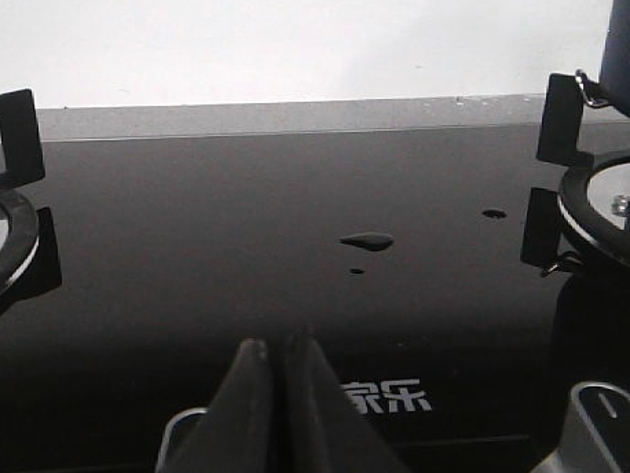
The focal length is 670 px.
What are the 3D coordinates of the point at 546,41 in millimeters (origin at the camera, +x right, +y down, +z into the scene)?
(192, -162, 566)

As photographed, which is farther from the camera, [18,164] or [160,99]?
[160,99]

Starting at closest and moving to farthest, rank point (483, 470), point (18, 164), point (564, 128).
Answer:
point (483, 470), point (18, 164), point (564, 128)

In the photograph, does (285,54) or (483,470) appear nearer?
(483,470)

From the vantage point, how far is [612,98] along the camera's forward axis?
31.4 centimetres

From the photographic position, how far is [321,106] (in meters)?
0.541

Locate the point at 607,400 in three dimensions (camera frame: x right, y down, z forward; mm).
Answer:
(75, 42, 184)

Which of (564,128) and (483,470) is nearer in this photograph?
(483,470)

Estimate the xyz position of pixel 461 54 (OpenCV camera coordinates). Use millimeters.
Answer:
(121, -151, 560)

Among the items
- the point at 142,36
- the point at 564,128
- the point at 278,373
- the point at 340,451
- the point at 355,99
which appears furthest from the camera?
the point at 355,99

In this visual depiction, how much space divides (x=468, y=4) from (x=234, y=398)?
516mm

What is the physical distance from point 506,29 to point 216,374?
0.429 m

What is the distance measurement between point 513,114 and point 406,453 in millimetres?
379

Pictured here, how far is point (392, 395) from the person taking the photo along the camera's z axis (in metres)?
0.233

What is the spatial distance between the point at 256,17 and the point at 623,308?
35.5 cm

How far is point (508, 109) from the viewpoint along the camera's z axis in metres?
0.542

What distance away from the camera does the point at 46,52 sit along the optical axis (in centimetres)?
50.9

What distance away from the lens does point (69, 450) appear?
8.21 inches

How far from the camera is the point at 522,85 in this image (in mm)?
582

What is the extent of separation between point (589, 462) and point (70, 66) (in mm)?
469

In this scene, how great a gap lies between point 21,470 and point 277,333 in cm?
10.1

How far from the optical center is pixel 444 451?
0.211m

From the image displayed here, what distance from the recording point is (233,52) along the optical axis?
20.87 inches
